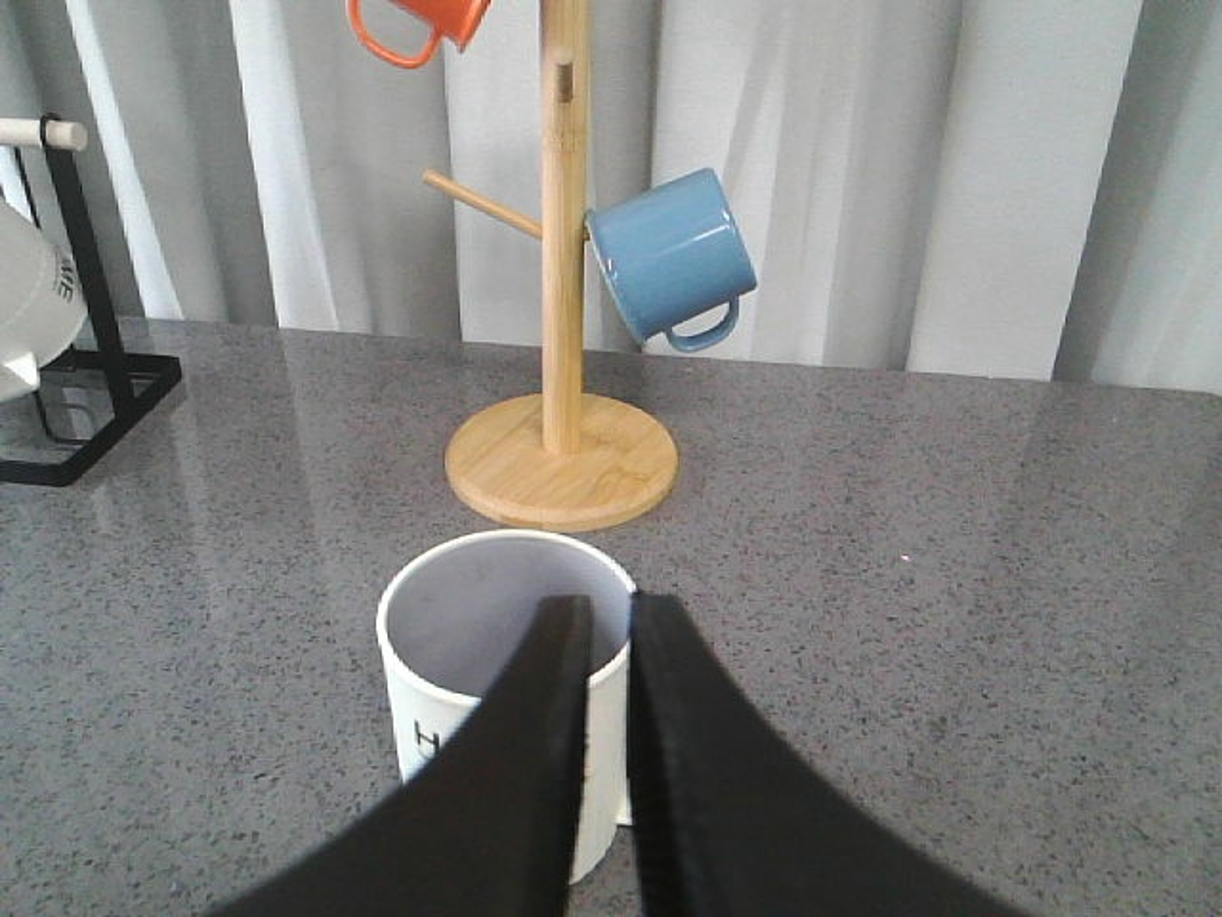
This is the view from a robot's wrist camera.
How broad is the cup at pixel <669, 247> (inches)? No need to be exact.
About 3 inches.
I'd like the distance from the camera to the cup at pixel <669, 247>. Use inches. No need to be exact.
About 18 inches.
